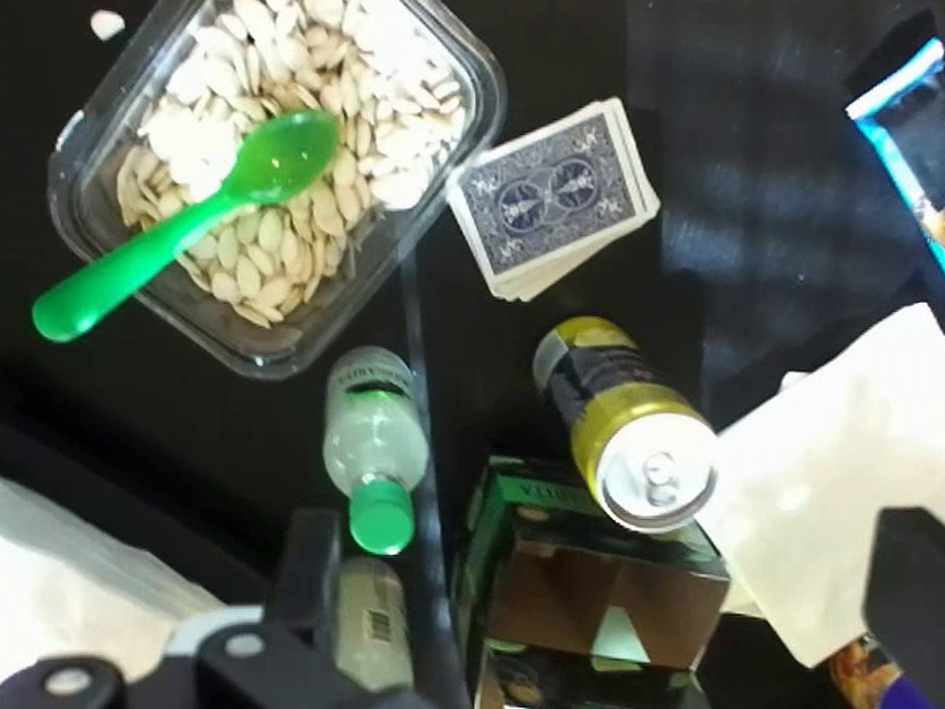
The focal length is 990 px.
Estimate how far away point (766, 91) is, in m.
0.51
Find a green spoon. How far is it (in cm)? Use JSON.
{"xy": [162, 255], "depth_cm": 42.9}
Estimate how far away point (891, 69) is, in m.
0.51
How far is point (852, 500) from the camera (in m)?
0.60
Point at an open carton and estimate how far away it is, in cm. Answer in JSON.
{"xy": [593, 611], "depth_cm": 48.7}
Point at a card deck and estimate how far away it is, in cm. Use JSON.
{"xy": [558, 195], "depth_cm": 51.0}
